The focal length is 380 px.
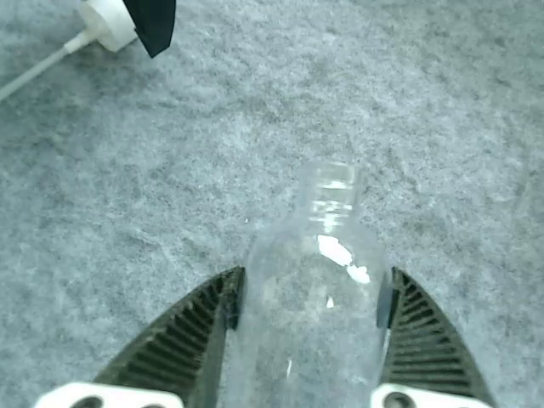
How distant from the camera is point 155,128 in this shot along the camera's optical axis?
0.562 ft

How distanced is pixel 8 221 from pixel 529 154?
0.766 feet

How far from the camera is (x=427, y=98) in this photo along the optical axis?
19.3 centimetres

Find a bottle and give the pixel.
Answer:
[310, 281]

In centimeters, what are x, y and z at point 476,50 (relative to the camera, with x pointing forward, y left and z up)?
(20.9, -10.6, 8.4)

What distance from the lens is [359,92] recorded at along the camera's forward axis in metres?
0.190

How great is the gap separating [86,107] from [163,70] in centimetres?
3.9

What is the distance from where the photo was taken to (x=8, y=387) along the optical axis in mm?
130

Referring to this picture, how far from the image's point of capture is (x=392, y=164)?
178 millimetres

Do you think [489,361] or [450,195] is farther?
[450,195]

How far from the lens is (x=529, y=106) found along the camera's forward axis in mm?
198

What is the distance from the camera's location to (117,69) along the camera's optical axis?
0.592 feet

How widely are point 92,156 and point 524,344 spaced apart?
0.194 meters

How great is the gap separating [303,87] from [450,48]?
8.6cm

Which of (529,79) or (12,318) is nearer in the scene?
(12,318)

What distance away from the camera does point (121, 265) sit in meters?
0.149

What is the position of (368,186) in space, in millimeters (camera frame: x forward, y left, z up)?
(172, -39, 8)
